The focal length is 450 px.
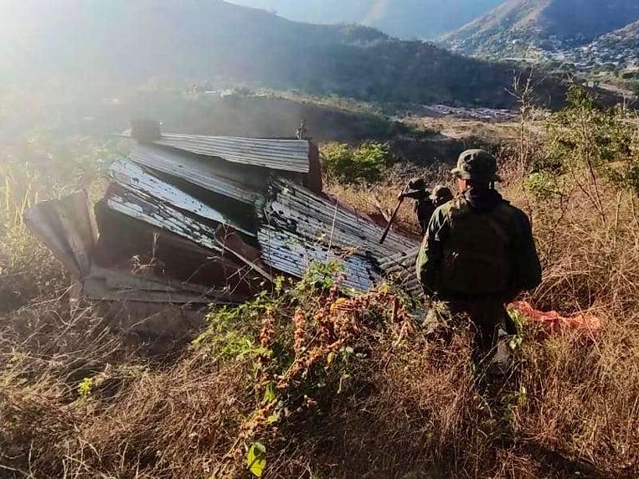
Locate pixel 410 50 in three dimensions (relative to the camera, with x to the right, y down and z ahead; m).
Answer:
(15.00, -30.89, 72.11)

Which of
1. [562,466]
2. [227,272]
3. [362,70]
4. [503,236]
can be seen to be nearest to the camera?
[562,466]

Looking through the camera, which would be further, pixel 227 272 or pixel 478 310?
pixel 227 272

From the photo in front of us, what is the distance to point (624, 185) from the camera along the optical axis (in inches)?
154

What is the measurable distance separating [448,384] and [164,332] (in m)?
2.21

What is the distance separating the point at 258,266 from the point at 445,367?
166 centimetres

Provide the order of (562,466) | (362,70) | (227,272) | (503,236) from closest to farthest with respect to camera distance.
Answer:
(562,466) < (503,236) < (227,272) < (362,70)

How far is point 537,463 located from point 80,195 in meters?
3.96

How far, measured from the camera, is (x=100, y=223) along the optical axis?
3712 millimetres

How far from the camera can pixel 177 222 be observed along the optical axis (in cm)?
377

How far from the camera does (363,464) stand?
6.79ft

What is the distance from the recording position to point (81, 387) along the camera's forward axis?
2.45 m

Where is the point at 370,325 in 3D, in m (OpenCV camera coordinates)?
(0.31, 0.51, 2.63)

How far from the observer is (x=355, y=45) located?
3046 inches

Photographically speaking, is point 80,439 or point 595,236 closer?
point 80,439

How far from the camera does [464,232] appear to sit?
8.03ft

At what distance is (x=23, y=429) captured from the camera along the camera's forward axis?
230 centimetres

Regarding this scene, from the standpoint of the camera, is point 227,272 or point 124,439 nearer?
point 124,439

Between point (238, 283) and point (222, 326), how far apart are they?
0.83 m

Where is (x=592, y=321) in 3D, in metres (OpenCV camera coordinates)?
(1.85, 0.55, 2.87)

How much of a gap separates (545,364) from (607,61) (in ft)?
266

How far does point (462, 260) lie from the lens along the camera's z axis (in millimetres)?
2495

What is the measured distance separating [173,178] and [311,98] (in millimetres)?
49044
